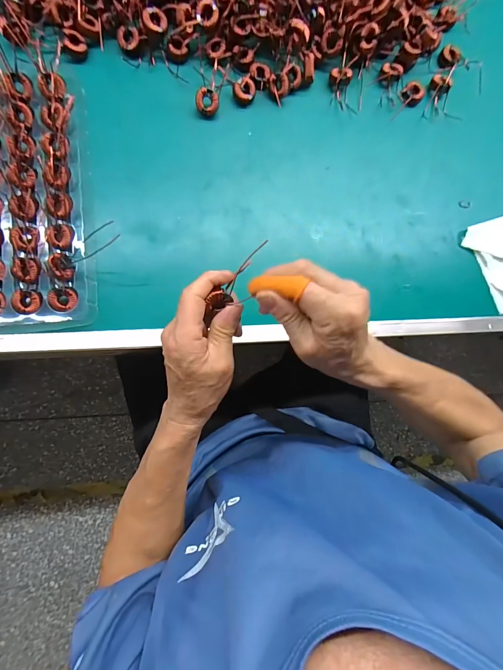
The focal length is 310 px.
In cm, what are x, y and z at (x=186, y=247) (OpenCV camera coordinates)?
(-7.5, -10.1, 35.6)

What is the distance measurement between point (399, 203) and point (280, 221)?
15.6 centimetres

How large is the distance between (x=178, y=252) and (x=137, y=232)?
0.050 m

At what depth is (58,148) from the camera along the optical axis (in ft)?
1.084

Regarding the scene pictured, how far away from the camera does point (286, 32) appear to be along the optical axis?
36.0 cm

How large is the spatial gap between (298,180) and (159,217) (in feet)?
0.578

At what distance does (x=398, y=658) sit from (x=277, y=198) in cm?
39.3

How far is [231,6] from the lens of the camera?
1.137 feet

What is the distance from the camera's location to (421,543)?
0.186 meters

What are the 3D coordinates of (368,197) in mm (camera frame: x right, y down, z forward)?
(149, -175, 390)

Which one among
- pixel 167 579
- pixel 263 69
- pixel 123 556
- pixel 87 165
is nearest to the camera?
pixel 167 579

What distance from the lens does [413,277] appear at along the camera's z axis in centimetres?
38.9

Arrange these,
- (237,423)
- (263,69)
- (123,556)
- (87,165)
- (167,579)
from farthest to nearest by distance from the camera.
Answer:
1. (237,423)
2. (263,69)
3. (87,165)
4. (123,556)
5. (167,579)

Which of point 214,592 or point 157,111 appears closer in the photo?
point 214,592

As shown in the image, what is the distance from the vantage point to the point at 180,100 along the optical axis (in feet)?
1.227

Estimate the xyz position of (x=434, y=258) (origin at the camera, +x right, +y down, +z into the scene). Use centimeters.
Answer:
(23.5, -9.9, 39.5)

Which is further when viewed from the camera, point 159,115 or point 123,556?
point 159,115

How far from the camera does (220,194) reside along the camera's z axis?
0.366 meters

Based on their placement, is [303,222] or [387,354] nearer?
[387,354]

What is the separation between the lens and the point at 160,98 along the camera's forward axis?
37.2 centimetres

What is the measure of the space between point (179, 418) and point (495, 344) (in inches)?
53.33

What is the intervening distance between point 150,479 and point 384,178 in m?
0.443

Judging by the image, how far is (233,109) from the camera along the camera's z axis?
1.241 feet
